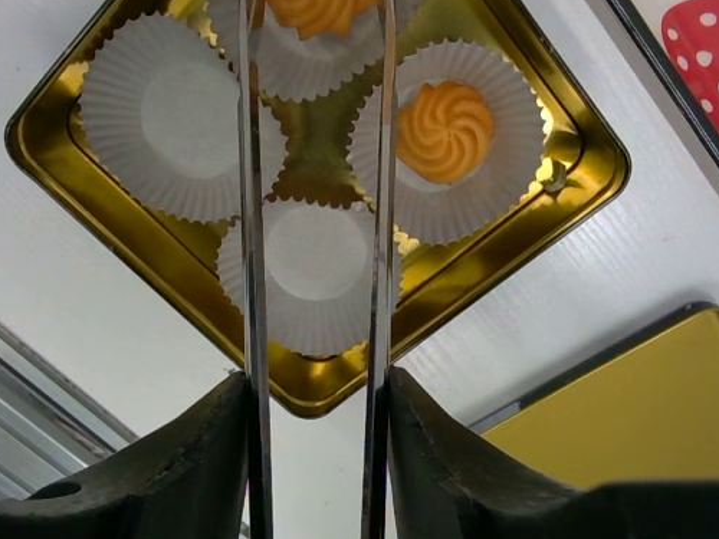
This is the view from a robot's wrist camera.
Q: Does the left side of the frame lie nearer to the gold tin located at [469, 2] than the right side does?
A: no
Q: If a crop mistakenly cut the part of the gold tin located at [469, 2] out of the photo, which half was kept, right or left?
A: left
